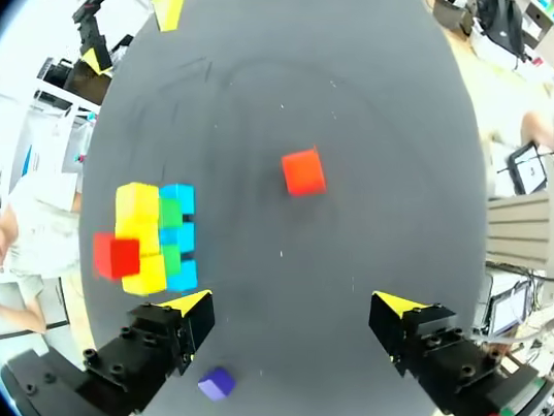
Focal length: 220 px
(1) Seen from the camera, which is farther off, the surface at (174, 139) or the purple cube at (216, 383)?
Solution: The surface at (174, 139)
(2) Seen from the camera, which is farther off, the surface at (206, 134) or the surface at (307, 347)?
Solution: The surface at (206, 134)
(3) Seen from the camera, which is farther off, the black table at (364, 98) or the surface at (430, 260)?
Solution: The black table at (364, 98)
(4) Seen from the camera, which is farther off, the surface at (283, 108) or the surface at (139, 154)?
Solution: The surface at (139, 154)
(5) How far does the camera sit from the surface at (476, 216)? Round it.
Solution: 6 in
